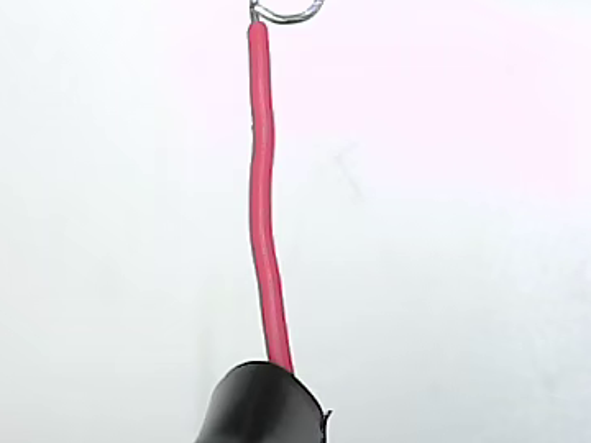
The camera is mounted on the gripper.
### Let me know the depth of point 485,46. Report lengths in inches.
10.4 in

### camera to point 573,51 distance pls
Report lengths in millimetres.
263 mm

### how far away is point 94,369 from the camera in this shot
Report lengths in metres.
0.243 m

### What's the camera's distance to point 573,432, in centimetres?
22.7 cm

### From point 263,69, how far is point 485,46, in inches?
2.1 in

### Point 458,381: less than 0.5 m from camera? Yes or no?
Yes

